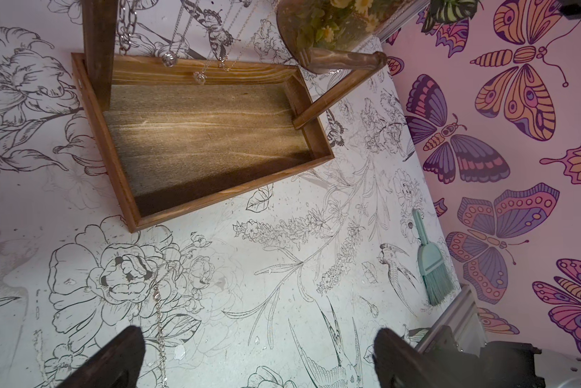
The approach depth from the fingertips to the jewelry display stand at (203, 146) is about 22.6 cm.
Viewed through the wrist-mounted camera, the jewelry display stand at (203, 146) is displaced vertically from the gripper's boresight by 1.9 cm up.
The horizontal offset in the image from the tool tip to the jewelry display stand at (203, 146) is 6.9 cm left.
